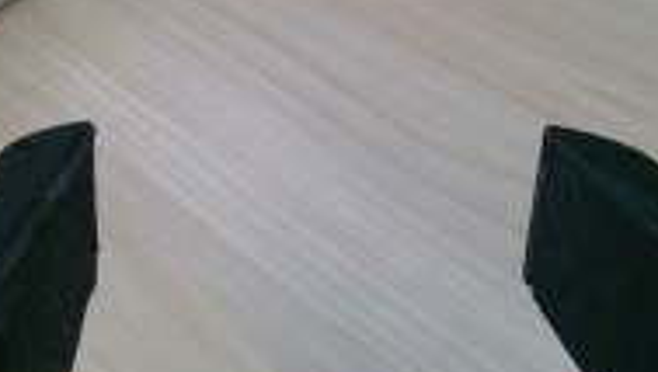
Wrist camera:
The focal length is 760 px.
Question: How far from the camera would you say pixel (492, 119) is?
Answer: around 294 mm

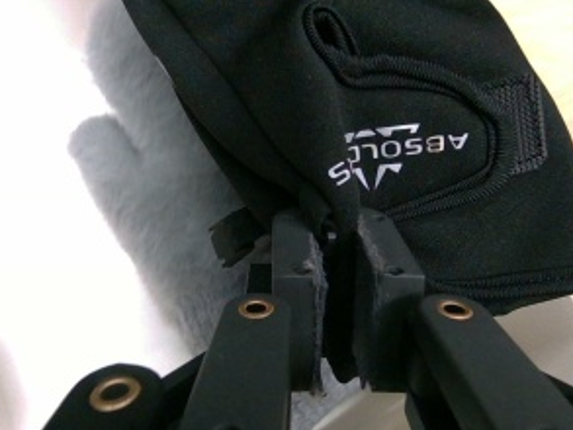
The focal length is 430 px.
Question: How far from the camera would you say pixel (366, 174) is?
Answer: around 93 mm

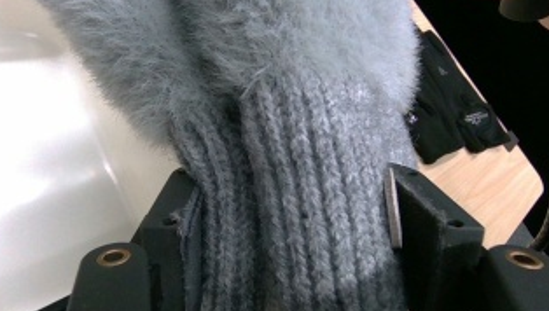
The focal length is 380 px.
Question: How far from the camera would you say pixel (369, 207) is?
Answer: around 80 mm

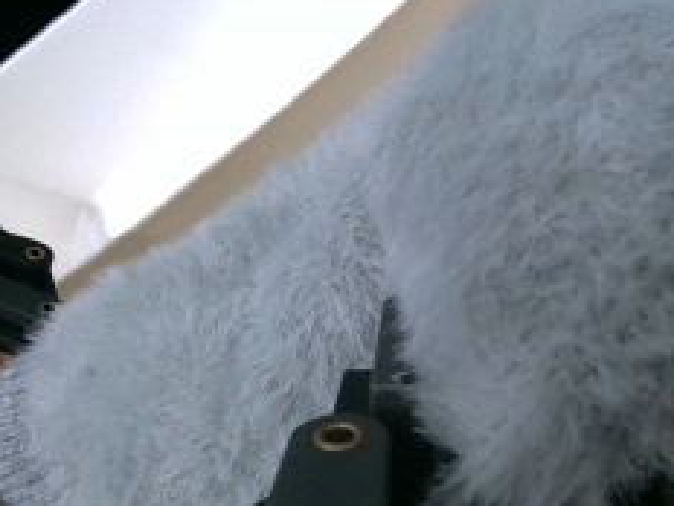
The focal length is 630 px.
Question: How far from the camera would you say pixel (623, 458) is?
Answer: around 62 mm

